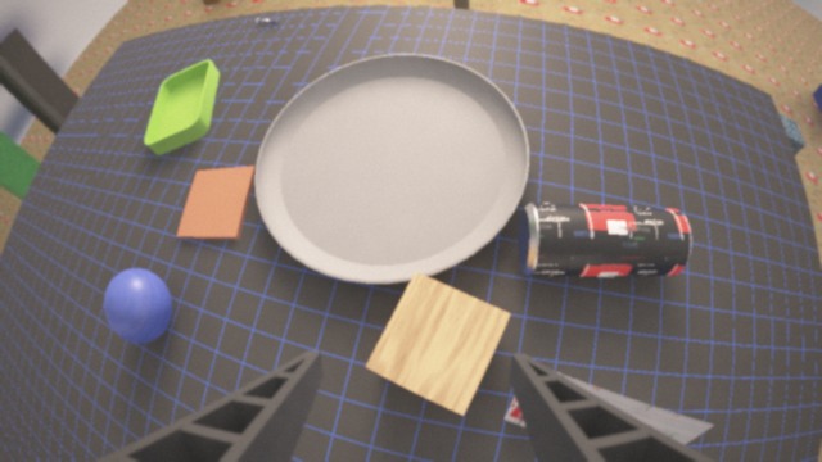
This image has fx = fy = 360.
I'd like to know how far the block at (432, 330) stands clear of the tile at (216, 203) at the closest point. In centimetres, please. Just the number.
17.0
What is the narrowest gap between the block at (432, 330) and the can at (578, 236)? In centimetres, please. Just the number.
3.8
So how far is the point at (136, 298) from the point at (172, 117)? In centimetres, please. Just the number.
27.4
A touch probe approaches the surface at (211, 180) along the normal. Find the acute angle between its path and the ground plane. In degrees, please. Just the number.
90
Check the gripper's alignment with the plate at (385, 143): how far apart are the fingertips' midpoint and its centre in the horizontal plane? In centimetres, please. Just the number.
18.9
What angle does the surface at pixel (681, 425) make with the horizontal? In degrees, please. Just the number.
59
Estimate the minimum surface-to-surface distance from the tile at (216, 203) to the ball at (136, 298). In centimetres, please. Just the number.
5.0
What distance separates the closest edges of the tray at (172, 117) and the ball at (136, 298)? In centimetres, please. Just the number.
17.1
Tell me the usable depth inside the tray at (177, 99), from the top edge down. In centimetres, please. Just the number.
2.0
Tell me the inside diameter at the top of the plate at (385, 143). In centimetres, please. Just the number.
24.1
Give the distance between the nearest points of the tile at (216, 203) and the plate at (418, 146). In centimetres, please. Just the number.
1.8
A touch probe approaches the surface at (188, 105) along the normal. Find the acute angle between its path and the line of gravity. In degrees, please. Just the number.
0
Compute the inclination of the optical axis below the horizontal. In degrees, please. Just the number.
66
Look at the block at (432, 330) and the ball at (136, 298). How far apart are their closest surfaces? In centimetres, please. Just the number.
18.9
